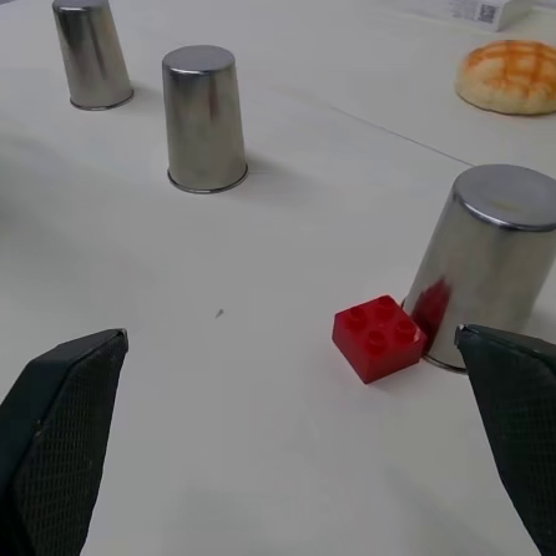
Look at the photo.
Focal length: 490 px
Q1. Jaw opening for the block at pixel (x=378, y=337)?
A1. 1.4 inches.

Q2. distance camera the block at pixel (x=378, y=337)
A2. 8.6 inches.

